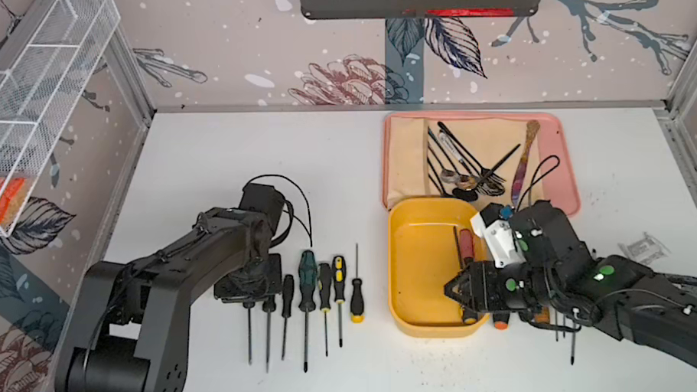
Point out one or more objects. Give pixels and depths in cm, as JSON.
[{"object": "green black handle screwdriver", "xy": [307, 306], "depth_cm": 91.8}, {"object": "slim black yellow-capped screwdriver", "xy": [358, 317], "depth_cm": 90.6}, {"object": "large yellow black screwdriver", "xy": [340, 293], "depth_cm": 94.3}, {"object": "black yellow screwdriver in box", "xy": [325, 303], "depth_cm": 92.9}, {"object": "black ribbed handle screwdriver", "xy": [286, 311], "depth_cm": 92.4}, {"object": "black cutlery bundle", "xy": [458, 176], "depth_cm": 109.8}]
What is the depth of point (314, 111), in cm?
126.2
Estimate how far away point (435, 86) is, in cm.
125.1
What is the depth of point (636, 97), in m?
1.266
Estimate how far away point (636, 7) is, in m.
1.123
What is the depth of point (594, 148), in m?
1.159
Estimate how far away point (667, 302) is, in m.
0.548
